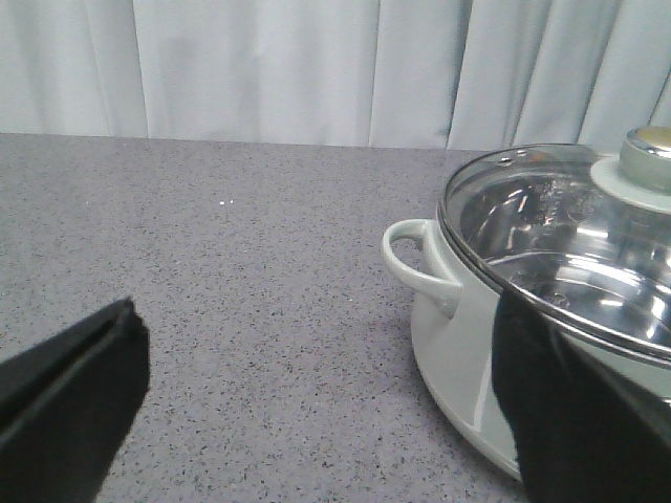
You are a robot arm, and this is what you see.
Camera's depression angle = 34°
